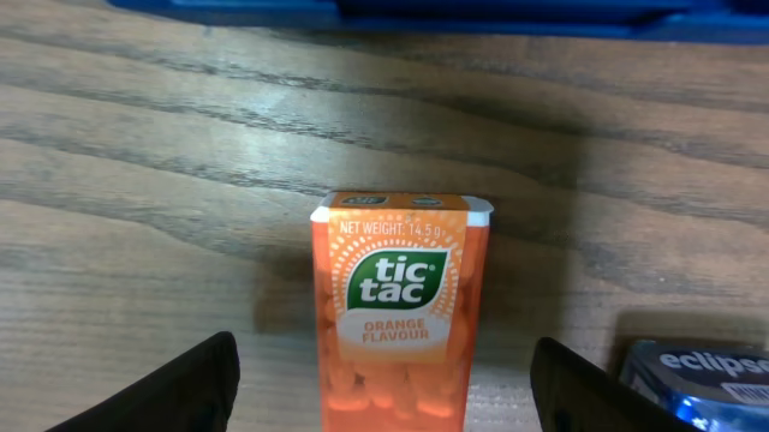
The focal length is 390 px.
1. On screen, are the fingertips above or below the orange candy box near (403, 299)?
below
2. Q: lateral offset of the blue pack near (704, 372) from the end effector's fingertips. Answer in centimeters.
7.9cm right
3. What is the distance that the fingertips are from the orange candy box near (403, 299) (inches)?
0.8in
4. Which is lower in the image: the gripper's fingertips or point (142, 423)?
point (142, 423)
